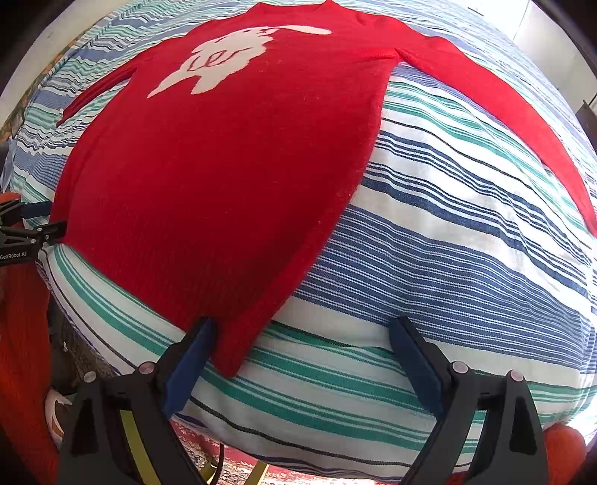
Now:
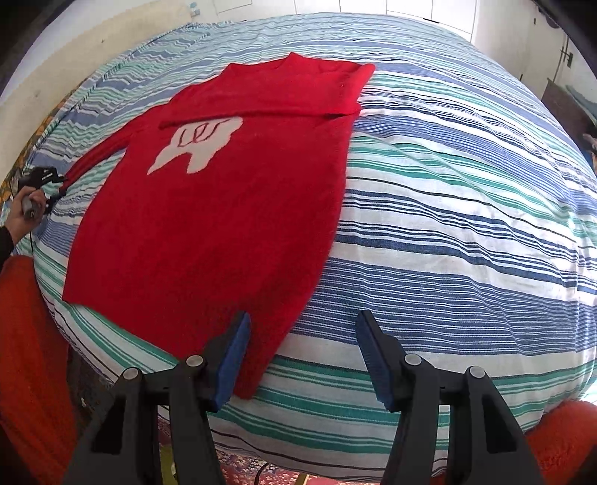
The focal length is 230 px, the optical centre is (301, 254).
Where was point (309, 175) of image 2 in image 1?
[338, 107]
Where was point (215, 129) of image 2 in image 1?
[233, 55]
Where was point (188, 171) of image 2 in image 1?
[194, 91]
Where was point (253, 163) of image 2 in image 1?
[271, 88]
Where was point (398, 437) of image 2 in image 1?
on the gripper
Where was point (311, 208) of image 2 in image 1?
[337, 141]
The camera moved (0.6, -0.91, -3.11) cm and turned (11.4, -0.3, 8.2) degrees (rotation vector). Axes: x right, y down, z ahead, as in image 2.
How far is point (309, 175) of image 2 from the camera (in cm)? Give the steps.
Same point in image 1: (338, 107)
Lens distortion: too large to triangulate
Depth ≈ 17.2 cm
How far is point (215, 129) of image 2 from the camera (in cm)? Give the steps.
Same point in image 1: (233, 55)
Lens distortion: too large to triangulate
Depth ≈ 22.9 cm
